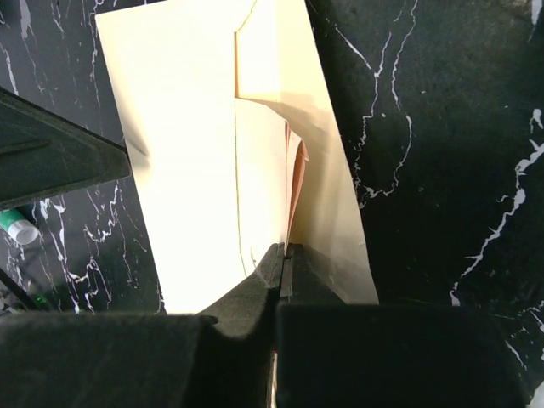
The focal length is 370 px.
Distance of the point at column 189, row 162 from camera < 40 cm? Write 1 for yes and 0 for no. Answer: 1
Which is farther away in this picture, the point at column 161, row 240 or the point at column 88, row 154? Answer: the point at column 161, row 240
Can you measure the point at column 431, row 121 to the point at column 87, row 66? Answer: 18.8 cm
